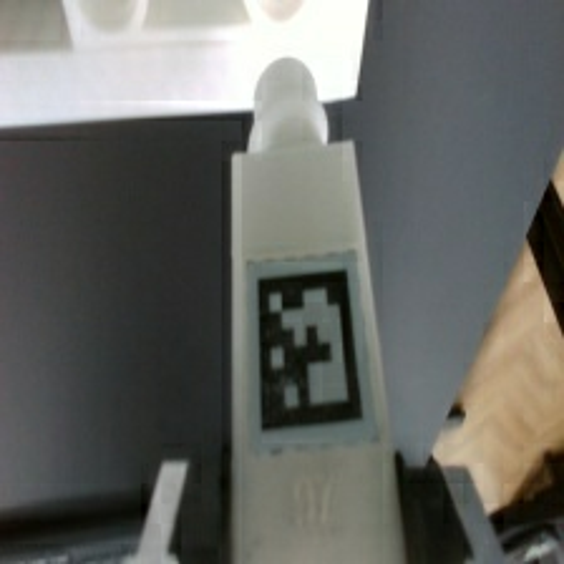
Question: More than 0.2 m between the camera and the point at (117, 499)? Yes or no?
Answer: yes

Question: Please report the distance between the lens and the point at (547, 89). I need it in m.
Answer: Close to 0.237 m.

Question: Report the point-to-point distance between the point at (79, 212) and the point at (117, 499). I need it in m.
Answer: About 0.235 m.

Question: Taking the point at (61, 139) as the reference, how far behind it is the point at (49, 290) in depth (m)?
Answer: The point at (49, 290) sits 0.049 m further back.

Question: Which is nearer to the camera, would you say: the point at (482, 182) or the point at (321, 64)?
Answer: the point at (321, 64)

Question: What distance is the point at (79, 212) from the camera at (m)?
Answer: Roughly 0.238 m.

